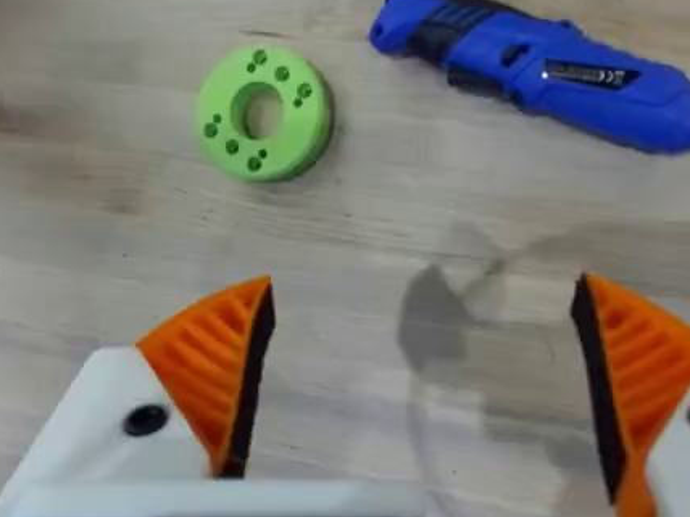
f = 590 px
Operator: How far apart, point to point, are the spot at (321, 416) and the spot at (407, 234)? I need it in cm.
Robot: 13.4
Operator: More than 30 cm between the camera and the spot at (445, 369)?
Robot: yes
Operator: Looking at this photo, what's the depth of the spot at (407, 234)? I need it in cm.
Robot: 38.2
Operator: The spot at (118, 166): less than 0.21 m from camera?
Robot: no
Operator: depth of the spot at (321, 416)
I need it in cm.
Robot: 39.8
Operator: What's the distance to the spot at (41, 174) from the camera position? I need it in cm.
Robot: 46.4
